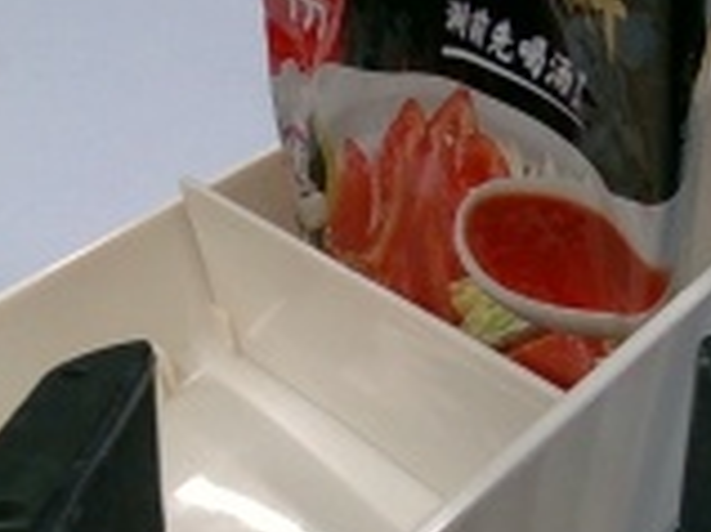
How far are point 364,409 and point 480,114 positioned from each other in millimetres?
86

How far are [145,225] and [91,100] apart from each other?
0.621 ft

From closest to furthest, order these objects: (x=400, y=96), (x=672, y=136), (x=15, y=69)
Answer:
(x=672, y=136)
(x=400, y=96)
(x=15, y=69)

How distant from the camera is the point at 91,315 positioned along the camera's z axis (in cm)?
24.5

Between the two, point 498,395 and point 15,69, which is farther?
point 15,69

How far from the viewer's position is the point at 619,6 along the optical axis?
0.442 ft

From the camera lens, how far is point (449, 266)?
19.5 centimetres

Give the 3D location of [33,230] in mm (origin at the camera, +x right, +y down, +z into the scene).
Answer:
(-115, -12, 346)

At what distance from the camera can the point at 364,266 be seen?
0.229 metres

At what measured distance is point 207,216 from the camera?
247 mm

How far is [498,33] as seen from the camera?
0.174 metres

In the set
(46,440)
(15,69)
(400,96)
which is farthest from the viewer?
(15,69)

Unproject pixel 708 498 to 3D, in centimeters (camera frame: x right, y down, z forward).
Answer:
(3.4, 2.3, 9.4)

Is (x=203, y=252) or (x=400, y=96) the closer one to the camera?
(x=400, y=96)

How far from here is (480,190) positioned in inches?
7.24

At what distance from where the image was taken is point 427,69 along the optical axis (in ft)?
0.638

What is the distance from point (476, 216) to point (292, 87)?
7.6cm

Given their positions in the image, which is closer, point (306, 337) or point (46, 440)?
point (46, 440)

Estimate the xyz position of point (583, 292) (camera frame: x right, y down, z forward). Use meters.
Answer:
(0.039, 0.005, 0.168)

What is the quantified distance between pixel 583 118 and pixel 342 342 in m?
0.086

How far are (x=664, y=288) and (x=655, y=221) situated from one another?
0.047 ft

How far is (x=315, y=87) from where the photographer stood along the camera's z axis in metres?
0.230

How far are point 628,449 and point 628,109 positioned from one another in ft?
0.188
